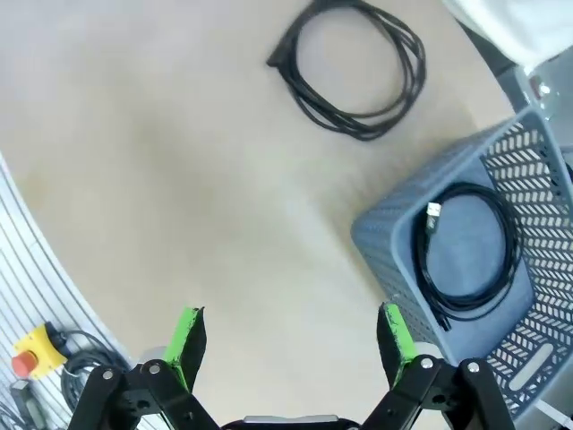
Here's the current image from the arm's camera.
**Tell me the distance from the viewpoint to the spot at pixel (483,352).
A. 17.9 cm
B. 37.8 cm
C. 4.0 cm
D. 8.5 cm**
B

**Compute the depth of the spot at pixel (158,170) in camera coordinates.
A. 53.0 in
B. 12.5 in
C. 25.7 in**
B

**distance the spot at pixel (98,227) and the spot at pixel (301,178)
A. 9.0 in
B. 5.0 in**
A

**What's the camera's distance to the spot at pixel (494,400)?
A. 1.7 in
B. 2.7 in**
B

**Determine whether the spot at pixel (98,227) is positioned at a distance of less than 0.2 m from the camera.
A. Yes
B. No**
B

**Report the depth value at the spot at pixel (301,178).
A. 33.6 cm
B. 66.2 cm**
A

